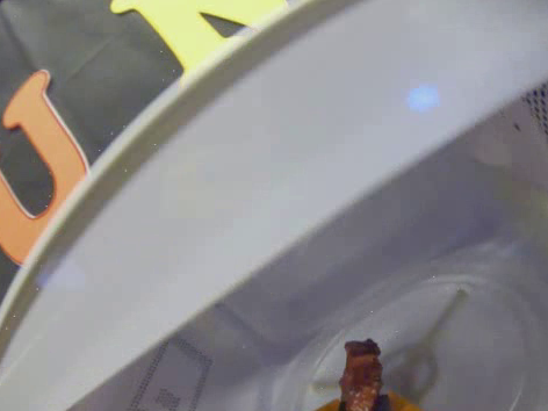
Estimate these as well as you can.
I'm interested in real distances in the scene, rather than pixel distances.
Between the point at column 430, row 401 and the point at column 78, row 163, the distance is 55 cm.
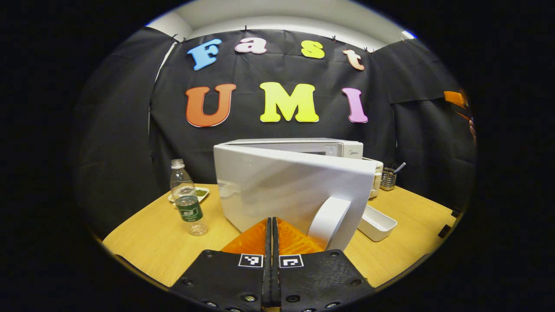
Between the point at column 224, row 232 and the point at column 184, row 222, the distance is 11 cm.
